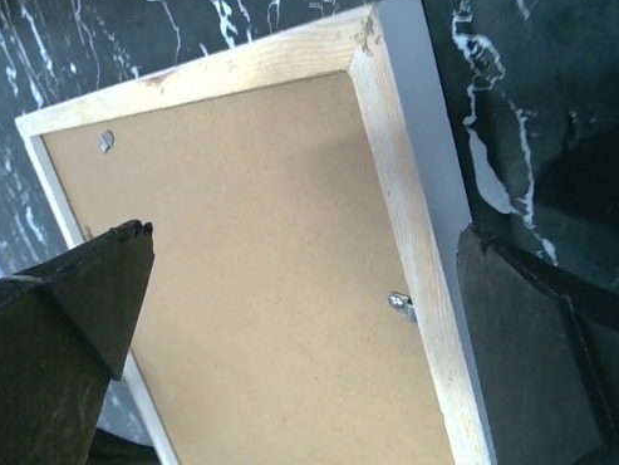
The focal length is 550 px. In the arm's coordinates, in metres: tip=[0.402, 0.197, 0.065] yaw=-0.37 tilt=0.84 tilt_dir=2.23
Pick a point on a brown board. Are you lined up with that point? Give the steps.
Brown board: pixel (278, 351)
Spot straight below the gripper: (375, 190)
Error right in the picture ≈ -0.062 m
Error up in the picture ≈ -0.119 m
Picture right, in the arm's axes = (cos(yaw), sin(yaw)) = (cos(-0.37), sin(-0.37)) = (0.932, -0.362)
Picture up, in the arm's axes = (-sin(yaw), cos(yaw)) = (0.362, 0.932)
Move = error right * picture right + error up * picture up = -0.062 * (0.932, -0.362) + (-0.119) * (0.362, 0.932) = (-0.101, -0.088) m
Target = tip + move = (0.402, 0.197) + (-0.101, -0.088) = (0.301, 0.109) m
Length of the move = sqrt((-0.101)^2 + (-0.088)^2) = 0.134 m
Lined up (within 0.02 m)? 0.134 >= 0.02, so no
